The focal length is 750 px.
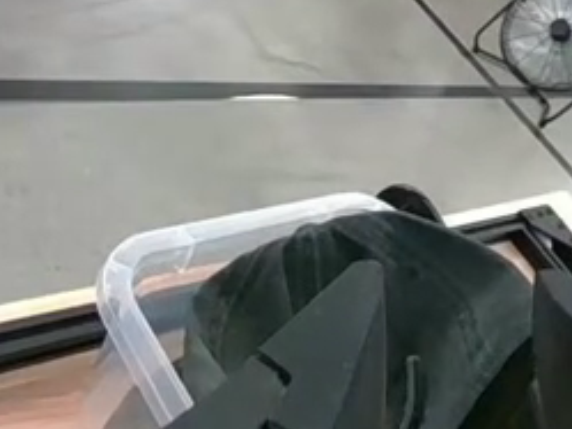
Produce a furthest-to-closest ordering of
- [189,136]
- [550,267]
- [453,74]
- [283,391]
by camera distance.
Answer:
[453,74], [189,136], [550,267], [283,391]

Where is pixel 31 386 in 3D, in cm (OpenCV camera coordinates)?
(-13.2, 9.0, 42.2)

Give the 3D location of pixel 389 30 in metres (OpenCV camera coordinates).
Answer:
(0.379, -0.669, 2.653)

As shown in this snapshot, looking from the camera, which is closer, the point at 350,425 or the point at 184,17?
the point at 350,425

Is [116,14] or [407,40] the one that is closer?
[116,14]

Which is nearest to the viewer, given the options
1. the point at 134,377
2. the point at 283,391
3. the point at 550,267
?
the point at 283,391

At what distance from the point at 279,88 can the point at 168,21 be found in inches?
13.58

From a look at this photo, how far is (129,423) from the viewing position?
353 millimetres

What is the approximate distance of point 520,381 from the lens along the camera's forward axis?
1.073 ft

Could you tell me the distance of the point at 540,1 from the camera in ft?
9.05

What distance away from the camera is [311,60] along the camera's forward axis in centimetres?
225.6

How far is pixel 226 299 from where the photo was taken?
13.99 inches

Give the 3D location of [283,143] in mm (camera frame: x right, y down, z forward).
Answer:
(1, -183, 1917)

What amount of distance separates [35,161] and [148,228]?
0.828 feet

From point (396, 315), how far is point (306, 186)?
1475mm

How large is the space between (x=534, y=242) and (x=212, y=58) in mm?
1463

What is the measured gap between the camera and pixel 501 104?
2676 millimetres

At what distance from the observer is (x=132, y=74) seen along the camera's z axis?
1850mm

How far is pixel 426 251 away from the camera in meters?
0.36

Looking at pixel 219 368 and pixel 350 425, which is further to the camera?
pixel 219 368

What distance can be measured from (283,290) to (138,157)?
4.429 ft

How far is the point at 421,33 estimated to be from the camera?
2767 mm

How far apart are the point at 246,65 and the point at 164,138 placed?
46.1 cm
